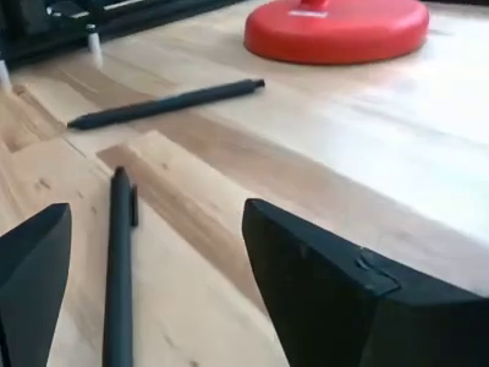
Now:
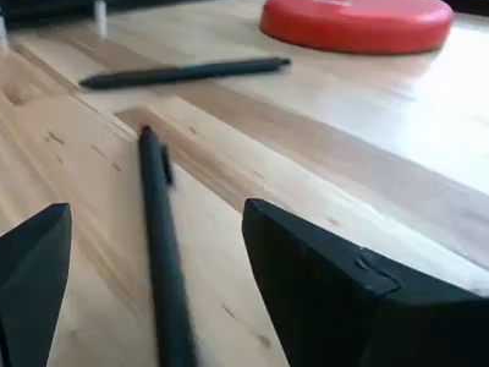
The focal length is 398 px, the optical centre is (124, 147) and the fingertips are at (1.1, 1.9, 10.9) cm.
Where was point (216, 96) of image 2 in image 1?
[192, 126]
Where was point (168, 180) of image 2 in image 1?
[132, 221]
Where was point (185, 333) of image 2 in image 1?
[125, 363]
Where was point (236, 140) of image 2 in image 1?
[202, 172]
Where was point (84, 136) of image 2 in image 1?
[69, 179]
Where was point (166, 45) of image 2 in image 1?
[154, 74]
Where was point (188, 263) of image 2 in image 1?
[141, 298]
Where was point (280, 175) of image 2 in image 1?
[235, 206]
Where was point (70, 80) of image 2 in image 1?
[61, 121]
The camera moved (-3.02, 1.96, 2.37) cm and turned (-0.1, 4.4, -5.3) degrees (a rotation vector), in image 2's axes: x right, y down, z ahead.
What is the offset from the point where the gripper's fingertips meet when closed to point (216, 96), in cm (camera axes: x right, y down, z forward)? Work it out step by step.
In image 1: (192, 126)
Lens distortion: small
With the camera's turn undone = (192, 126) rotated by (0.1, -4.4, 5.3) degrees = (163, 130)
Disparity in x = 163 - 216 = -53 px
Pixels from centre = 163 - 124 = 39 px
Depth = (focal length * move right - pixels from centre * move ahead) / disparity = (398 * (-3.02) - 39 * 2.37) / (-53) = (-1201.96 - 92.43) / (-53) = -1294.39 / (-53) = 24.4 cm
Right of the camera = (x - centre x) * depth / focal length = (216 - 124) * 24.4 / 398 = 5.6 cm
Down from the camera = (y - centre y) * depth / focal length = (96 - 147) * 24.4 / 398 = -3.1 cm
From the fingertips = (right, down, depth) - fingertips = (5.6, -3.1, 24.4) - (1.1, 1.9, 10.9) = (4.5, -5.0, 13.5) cm
Would the fingertips close on that exact spot? no
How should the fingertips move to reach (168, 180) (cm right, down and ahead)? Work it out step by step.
In image 1: (132, 221)
Lens distortion: small
With the camera's turn undone = (132, 221) rotated by (0.1, -4.4, 5.3) degrees = (95, 219)
Disparity in x = 95 - 168 = -73 px
Pixels from centre = 95 - 124 = -29 px
Depth = (focal length * move right - pixels from centre * move ahead) / disparity = (398 * (-3.02) - (-29) * 2.37) / (-73) = (-1201.96 - (-68.73)) / (-73) = -1133.23 / (-73) = 15.5 cm
Right of the camera = (x - centre x) * depth / focal length = (168 - 124) * 15.5 / 398 = 1.7 cm
Down from the camera = (y - centre y) * depth / focal length = (180 - 147) * 15.5 / 398 = 1.3 cm
From the fingertips = (right, down, depth) - fingertips = (1.7, 1.3, 15.5) - (1.1, 1.9, 10.9) = (0.6, -0.6, 4.6) cm
Would the fingertips close on that exact spot? no
